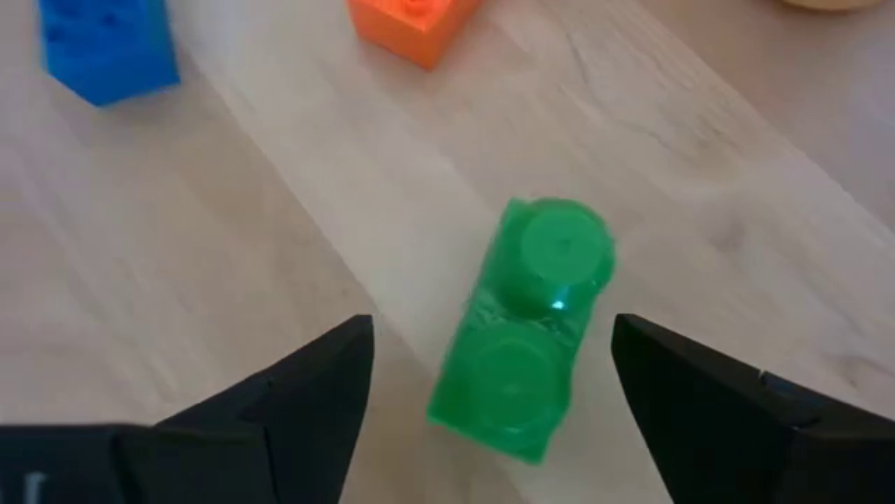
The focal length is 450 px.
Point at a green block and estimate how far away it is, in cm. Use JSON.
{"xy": [525, 329], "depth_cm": 10.3}
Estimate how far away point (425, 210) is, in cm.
14.4
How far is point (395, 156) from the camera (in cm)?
14.9
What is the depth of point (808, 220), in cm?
14.3
